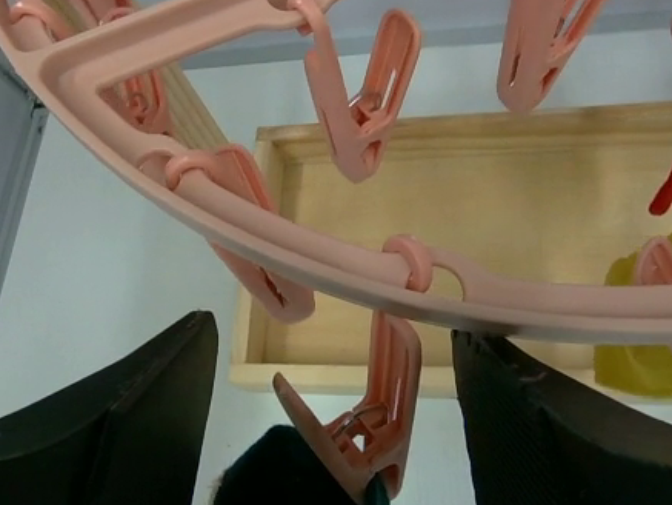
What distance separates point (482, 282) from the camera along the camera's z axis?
0.11 metres

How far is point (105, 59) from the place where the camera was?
0.396 ft

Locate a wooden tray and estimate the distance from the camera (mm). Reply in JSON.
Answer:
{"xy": [502, 219], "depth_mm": 532}

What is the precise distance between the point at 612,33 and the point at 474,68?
0.14m

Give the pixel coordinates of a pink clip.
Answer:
(363, 418)

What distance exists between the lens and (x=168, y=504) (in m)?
0.11

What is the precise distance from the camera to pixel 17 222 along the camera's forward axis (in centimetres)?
64.9

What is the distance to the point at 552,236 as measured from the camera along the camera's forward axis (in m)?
0.52

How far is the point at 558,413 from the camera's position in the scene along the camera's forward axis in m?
0.09

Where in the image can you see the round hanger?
(286, 262)

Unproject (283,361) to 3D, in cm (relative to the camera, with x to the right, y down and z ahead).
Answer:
(-4.6, 9.4, 52.2)

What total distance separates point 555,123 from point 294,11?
44.0cm

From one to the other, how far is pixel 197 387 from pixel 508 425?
0.219ft

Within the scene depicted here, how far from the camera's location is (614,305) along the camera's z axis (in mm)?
103

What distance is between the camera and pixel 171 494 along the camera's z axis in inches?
4.37

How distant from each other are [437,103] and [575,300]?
0.52 m

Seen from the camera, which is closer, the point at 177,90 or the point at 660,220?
the point at 177,90

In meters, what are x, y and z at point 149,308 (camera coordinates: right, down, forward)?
(-0.178, 0.054, 0.573)

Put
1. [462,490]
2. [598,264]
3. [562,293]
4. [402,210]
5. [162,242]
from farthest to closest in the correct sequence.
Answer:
[162,242]
[402,210]
[598,264]
[462,490]
[562,293]

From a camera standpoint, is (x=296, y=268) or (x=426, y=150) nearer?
(x=296, y=268)
